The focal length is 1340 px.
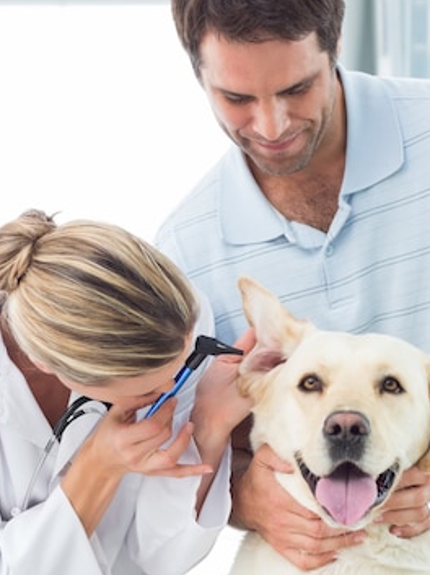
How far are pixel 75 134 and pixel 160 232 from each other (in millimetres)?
1377

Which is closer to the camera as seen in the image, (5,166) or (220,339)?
(220,339)

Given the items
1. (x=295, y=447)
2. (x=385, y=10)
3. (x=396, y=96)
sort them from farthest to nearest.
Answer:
(x=385, y=10)
(x=396, y=96)
(x=295, y=447)

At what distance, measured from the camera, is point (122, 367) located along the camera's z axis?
1.49m

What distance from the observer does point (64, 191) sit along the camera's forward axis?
10.8 feet

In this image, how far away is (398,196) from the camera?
185 cm

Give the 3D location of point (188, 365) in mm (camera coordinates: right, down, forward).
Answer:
(-33, 95, 1630)

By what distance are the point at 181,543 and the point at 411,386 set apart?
353mm

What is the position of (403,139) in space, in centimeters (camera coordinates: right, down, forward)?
(26, -21, 188)

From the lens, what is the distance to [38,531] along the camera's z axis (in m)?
1.59

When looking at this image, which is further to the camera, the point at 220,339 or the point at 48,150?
the point at 48,150

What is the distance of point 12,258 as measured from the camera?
1.56m

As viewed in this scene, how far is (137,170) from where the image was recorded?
3.30 metres

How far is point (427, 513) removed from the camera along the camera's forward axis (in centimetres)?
161

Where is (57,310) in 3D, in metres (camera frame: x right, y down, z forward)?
(-0.17, 0.03, 1.49)

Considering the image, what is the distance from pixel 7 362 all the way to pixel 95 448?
0.16 meters

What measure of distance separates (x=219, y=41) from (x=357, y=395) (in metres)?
0.47

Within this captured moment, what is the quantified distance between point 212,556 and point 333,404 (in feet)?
5.27

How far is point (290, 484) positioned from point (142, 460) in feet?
0.70

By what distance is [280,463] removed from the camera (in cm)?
168

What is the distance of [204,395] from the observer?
1.75m

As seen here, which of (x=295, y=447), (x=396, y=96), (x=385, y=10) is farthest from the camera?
(x=385, y=10)
